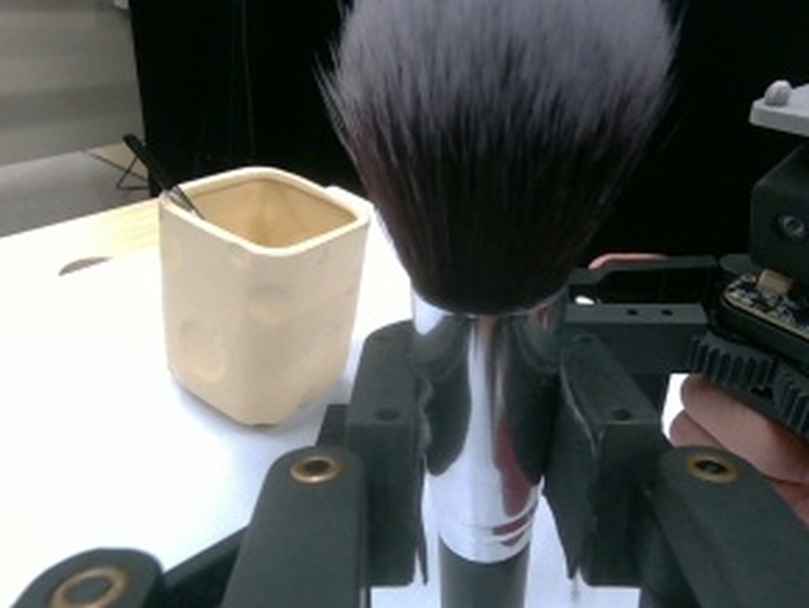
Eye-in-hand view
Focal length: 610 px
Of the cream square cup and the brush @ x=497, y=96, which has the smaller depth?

the brush

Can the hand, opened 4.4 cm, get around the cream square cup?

no

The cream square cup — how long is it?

13.7 cm

